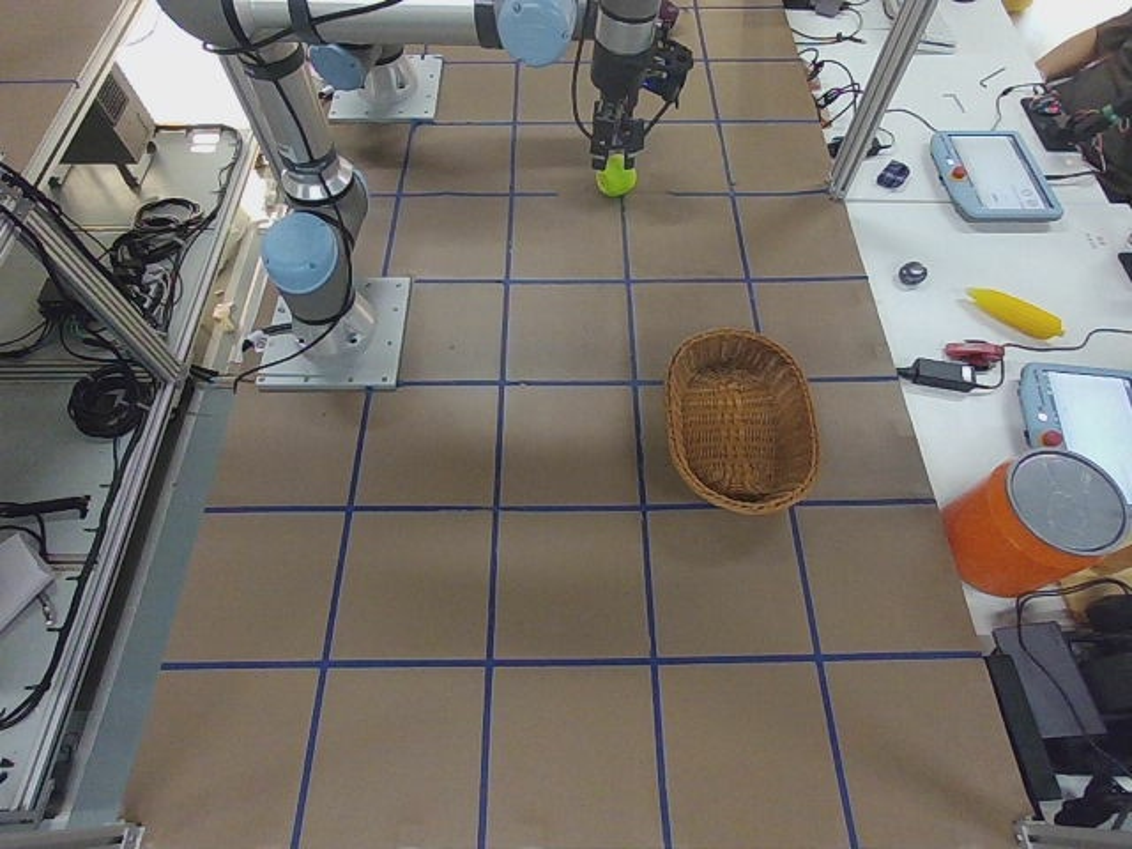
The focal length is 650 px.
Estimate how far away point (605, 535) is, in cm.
104.2
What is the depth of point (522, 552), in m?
1.029
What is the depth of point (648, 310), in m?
1.263
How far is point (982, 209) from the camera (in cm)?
144.7
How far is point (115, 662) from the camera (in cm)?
171.0
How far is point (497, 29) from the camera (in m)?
0.678
